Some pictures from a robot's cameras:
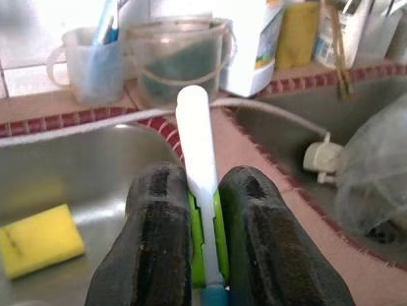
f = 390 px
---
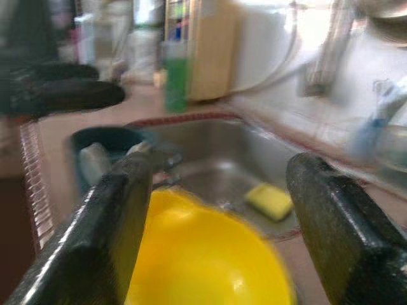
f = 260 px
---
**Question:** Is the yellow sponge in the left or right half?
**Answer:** right

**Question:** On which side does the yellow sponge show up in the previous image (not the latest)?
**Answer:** left

